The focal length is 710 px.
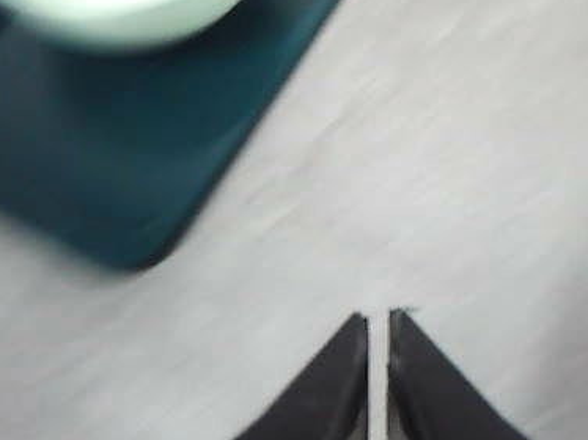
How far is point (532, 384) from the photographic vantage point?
0.877 ft

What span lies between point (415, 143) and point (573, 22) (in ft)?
0.35

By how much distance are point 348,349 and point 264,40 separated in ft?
0.83

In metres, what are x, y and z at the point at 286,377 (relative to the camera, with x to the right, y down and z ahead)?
(-0.002, 0.059, 0.276)

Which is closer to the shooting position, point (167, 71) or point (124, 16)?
point (124, 16)

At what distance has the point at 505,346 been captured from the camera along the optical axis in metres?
0.27

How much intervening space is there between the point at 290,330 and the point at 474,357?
7.2 centimetres

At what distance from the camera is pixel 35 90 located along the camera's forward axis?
0.34 m

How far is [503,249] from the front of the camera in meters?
0.29

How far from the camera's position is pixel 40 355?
28.7cm

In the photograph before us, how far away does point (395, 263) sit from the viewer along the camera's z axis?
0.29 meters

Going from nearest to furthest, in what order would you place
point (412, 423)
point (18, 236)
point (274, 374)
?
point (412, 423) < point (274, 374) < point (18, 236)

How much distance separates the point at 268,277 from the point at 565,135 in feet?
0.48

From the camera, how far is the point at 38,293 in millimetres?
298

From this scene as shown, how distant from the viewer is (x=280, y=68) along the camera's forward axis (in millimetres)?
329

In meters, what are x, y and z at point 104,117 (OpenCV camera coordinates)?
(-0.084, -0.046, 0.326)

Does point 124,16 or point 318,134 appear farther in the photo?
point 318,134

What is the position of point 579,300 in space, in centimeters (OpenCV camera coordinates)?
(11.4, 3.3, 27.9)

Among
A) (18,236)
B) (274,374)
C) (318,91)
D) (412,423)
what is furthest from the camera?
(318,91)

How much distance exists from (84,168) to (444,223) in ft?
0.51

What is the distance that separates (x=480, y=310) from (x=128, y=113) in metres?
0.18

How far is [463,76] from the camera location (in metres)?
0.33

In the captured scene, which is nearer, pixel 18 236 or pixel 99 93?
pixel 18 236
